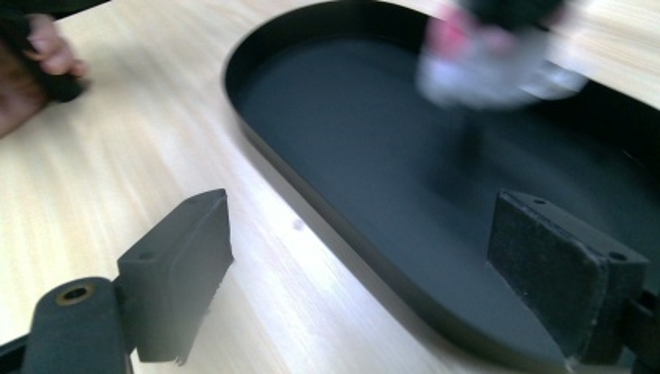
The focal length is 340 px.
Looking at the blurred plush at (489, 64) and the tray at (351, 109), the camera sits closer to the blurred plush.
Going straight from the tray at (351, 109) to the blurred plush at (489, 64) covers 3.9 inches.
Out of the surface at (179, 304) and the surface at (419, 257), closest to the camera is the surface at (179, 304).
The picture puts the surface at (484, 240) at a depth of 6.5 inches.
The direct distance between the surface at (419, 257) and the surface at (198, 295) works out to 4.5 inches.
